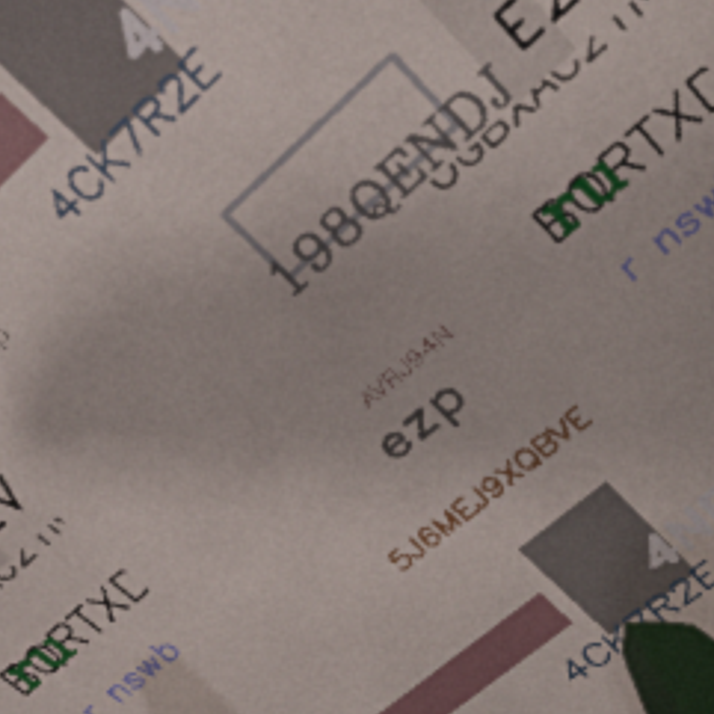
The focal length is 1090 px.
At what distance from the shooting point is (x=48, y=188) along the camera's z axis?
4.94 inches

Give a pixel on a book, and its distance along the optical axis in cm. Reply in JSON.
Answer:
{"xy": [205, 191], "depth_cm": 12.7}

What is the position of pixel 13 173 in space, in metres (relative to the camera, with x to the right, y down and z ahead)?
(-0.040, -0.022, 0.124)

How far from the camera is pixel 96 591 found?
0.494 feet

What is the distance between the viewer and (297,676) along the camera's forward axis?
6.28 inches

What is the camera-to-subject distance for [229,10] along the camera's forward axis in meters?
0.119

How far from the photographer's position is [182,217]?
5.06 inches

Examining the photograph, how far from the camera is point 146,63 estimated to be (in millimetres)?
120

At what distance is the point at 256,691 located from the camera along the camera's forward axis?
160mm

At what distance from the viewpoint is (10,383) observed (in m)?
0.136
